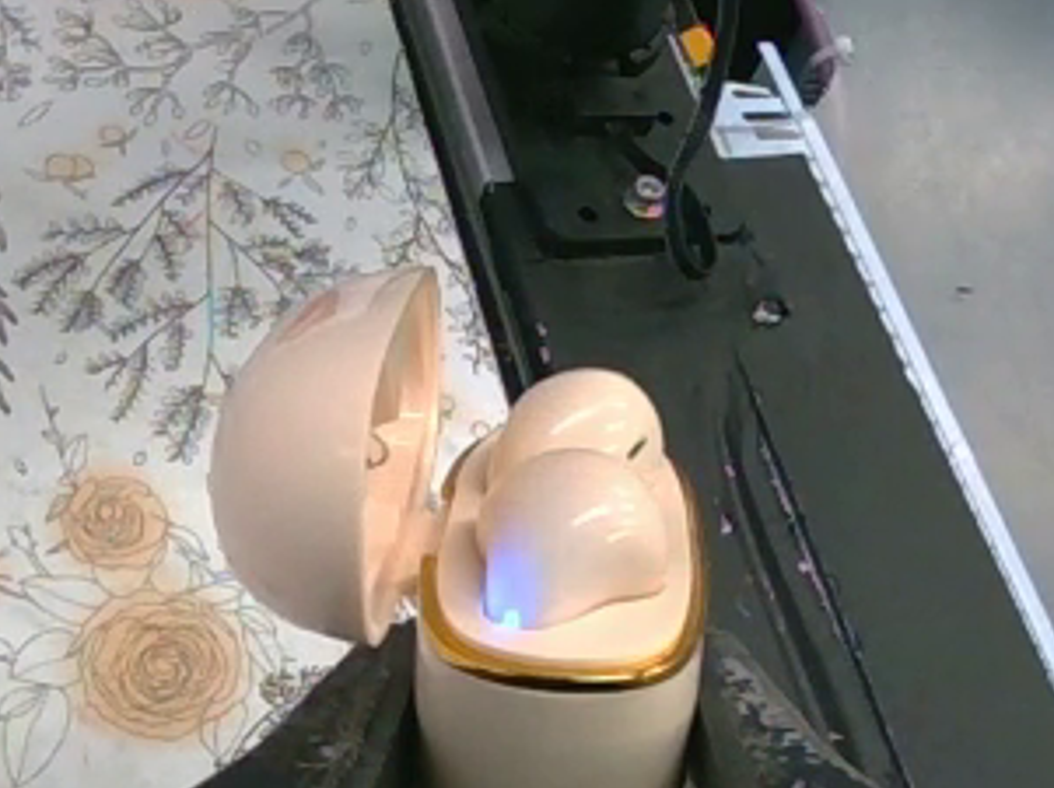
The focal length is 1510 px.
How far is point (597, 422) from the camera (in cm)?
12.3
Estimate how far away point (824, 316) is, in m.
0.48
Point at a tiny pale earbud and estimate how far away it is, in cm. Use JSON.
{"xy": [569, 509], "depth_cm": 11.5}
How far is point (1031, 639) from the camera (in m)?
0.44
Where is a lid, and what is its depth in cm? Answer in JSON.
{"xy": [330, 404], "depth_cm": 11.5}
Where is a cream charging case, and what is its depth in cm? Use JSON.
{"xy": [558, 705], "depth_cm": 10.9}
